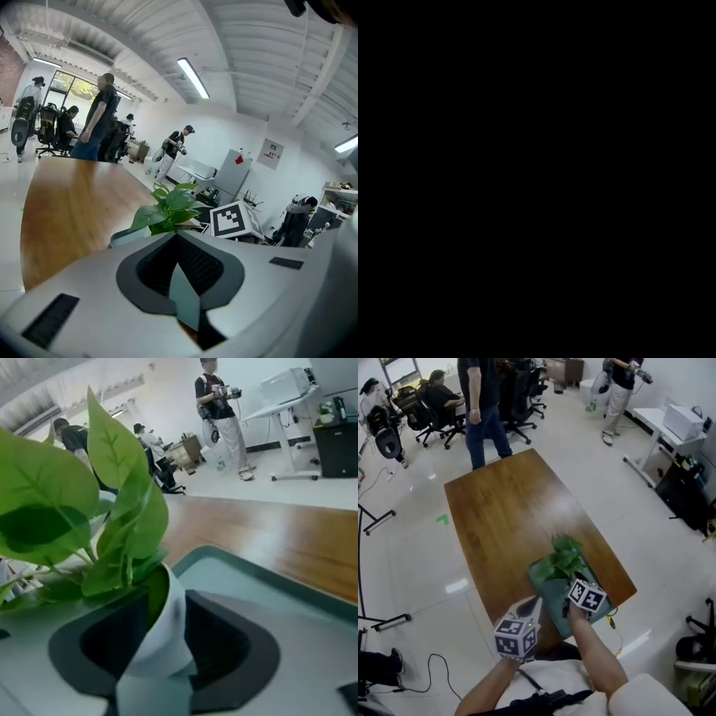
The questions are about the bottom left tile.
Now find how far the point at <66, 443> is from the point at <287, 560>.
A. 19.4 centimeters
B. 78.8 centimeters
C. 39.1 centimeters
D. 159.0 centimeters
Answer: D. 159.0 centimeters
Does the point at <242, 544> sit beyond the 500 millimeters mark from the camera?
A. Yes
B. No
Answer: B. No
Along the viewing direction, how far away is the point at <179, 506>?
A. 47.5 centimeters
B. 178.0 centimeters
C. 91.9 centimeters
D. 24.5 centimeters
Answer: A. 47.5 centimeters
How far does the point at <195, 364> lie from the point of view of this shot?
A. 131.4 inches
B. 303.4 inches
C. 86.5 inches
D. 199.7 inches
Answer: C. 86.5 inches
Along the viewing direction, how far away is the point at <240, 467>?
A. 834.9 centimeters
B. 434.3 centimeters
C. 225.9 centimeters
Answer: C. 225.9 centimeters
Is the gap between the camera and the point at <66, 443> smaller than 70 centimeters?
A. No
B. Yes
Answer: A. No
